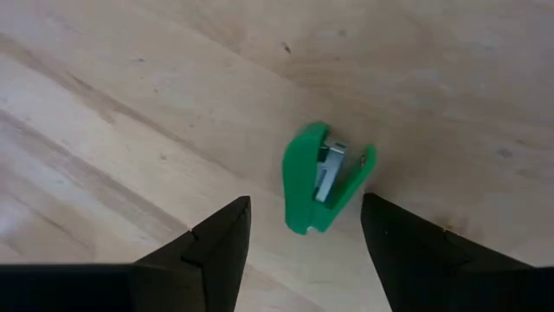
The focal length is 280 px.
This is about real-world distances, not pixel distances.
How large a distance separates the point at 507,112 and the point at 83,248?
237 mm

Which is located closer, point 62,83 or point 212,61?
point 212,61

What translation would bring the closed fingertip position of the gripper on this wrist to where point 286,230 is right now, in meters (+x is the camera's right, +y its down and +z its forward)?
(-0.007, 0.013, 0.013)

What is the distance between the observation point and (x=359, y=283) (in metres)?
0.121

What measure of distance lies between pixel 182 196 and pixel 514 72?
0.133 meters

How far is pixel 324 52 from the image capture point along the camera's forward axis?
0.292ft

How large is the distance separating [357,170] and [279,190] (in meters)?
0.035

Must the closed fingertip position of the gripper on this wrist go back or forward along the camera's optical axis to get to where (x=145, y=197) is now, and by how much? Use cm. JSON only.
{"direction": "forward", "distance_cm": 3.6}

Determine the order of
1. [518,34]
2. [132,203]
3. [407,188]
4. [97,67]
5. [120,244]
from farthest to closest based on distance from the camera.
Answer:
[120,244]
[132,203]
[97,67]
[407,188]
[518,34]

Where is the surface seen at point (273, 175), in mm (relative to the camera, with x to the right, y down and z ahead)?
(-2, 7, 114)

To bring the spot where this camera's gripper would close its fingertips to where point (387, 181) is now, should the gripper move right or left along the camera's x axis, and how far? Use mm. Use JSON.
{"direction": "right", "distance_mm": 28}

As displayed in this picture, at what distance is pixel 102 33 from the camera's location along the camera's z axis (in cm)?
11.4

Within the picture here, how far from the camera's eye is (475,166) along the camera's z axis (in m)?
0.087

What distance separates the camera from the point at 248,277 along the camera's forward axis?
143mm

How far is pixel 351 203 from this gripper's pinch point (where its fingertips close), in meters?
0.018

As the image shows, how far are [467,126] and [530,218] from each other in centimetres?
3.7

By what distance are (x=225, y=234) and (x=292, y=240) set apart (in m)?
0.058

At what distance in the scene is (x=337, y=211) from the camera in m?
0.093

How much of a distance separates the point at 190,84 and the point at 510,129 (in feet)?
0.354

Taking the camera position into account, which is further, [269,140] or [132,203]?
[132,203]

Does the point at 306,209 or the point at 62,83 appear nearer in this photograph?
the point at 306,209

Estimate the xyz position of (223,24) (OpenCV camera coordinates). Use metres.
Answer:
(-0.019, -0.046, 0.096)

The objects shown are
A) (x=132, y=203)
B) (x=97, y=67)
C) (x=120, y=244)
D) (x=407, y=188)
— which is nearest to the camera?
(x=407, y=188)

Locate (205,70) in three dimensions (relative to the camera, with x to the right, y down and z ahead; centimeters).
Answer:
(-2.7, -3.3, 10.5)

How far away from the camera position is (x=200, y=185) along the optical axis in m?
0.129

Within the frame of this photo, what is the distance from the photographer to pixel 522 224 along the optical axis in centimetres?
8.9

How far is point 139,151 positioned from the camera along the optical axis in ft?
0.438
